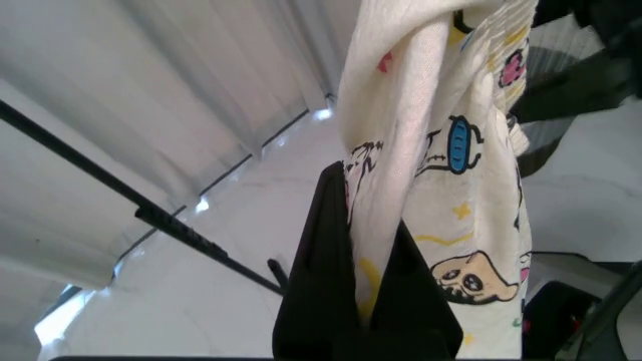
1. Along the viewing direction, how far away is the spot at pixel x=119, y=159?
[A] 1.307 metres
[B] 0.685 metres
[A]
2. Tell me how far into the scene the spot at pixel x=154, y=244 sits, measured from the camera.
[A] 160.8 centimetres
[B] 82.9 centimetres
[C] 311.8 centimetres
[A]
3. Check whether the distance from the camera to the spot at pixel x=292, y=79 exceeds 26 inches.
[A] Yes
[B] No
[A]
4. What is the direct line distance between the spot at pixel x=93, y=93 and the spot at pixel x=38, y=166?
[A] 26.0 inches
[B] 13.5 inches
[B]
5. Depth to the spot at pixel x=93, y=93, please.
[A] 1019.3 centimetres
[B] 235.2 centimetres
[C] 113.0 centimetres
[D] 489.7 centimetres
[C]
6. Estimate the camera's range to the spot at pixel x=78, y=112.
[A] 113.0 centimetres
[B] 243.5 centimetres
[A]
